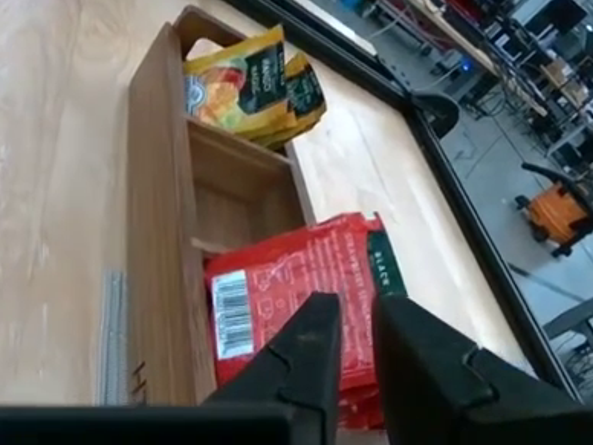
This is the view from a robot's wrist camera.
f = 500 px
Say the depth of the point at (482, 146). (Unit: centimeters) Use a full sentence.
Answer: Measured from the camera, the point at (482, 146) is 397.3 centimeters away.
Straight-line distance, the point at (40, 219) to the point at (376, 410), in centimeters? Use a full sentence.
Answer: distance from the point at (40, 219) to the point at (376, 410) is roughly 15.6 centimeters
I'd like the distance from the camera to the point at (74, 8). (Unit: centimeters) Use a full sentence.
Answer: The estimated depth of the point at (74, 8) from the camera is 32.1 centimeters.
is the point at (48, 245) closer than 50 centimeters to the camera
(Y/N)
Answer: Y.
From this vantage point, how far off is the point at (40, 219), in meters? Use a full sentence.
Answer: Measured from the camera, the point at (40, 219) is 0.209 meters away.
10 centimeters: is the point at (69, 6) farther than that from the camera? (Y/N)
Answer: Y.
